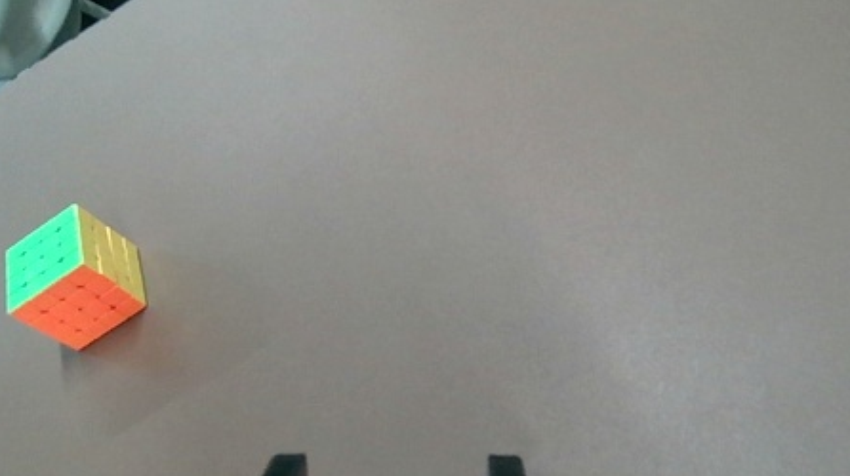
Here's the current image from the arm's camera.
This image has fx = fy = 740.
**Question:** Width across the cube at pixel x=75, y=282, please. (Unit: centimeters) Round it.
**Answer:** Close to 9 cm.

